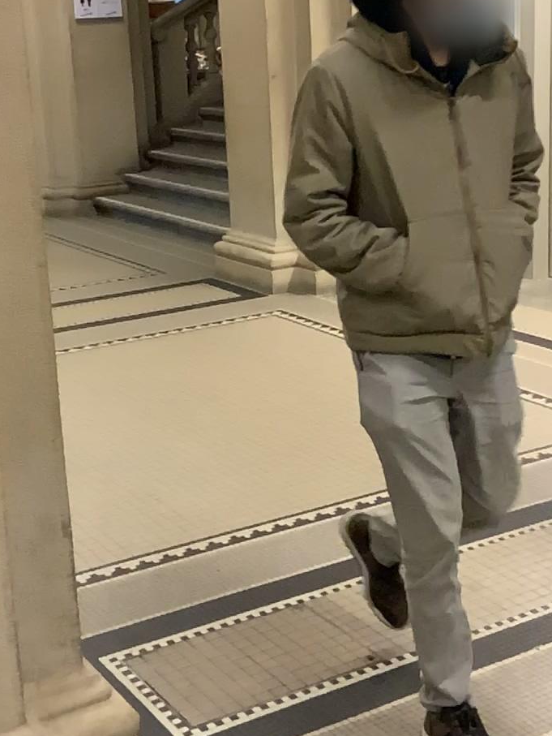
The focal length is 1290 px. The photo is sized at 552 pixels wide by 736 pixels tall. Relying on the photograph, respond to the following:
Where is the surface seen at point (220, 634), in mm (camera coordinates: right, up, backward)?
(-145, -701, -3431)

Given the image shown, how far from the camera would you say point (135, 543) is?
4012 mm

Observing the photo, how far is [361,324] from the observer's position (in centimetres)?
262

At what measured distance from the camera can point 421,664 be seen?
285 cm

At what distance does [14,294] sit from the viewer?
2456 mm

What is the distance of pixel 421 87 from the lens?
252cm

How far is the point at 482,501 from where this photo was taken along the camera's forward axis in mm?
2868

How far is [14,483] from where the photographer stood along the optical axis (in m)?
2.55

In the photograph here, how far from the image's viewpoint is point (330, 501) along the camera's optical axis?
14.3 feet

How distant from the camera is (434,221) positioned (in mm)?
2540
